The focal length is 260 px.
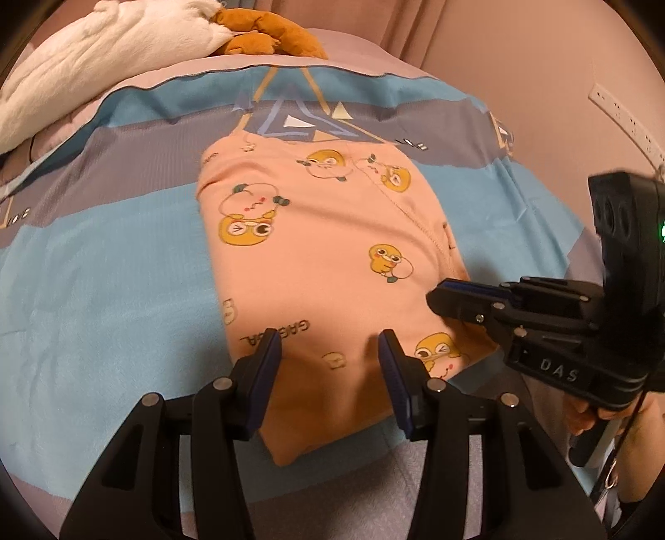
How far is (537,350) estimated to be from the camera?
81 mm

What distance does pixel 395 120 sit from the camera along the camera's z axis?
0.376m

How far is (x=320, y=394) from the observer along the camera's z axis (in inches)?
4.33

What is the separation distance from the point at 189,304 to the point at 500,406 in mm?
166

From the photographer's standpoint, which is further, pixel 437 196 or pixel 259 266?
pixel 437 196

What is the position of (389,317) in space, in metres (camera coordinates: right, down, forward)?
(0.031, 0.026, 0.137)

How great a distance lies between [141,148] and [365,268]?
29.6cm

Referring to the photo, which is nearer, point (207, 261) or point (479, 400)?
point (479, 400)

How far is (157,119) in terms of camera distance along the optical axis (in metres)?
0.238

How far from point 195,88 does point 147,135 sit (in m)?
0.086

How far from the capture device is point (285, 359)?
0.114m

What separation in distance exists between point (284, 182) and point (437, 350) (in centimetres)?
14.6

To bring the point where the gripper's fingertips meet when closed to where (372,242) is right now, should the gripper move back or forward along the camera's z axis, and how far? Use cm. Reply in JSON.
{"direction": "forward", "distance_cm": 2.4}

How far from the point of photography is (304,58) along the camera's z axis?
28.6 cm

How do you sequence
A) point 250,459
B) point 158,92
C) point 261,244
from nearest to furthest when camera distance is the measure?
point 250,459 < point 261,244 < point 158,92

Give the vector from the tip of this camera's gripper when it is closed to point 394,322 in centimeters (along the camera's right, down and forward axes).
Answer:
(3.4, -0.6, 0.6)

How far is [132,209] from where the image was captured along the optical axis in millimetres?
169

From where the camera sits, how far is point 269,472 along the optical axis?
0.096 metres

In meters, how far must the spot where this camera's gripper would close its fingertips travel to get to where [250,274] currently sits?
0.055

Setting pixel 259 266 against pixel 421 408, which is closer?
pixel 421 408

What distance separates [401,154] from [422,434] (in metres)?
0.216

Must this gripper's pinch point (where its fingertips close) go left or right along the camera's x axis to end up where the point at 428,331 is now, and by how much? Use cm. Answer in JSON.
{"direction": "right", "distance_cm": 5.7}

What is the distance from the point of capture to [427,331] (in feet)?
0.459

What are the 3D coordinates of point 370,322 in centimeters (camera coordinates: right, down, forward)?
(2.0, 2.7, 13.2)

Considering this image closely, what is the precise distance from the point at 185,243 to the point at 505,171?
48.9 cm

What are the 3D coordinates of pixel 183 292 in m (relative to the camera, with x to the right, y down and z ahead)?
(-0.096, 0.014, 0.143)

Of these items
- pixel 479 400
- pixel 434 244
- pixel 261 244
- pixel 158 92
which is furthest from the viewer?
pixel 158 92
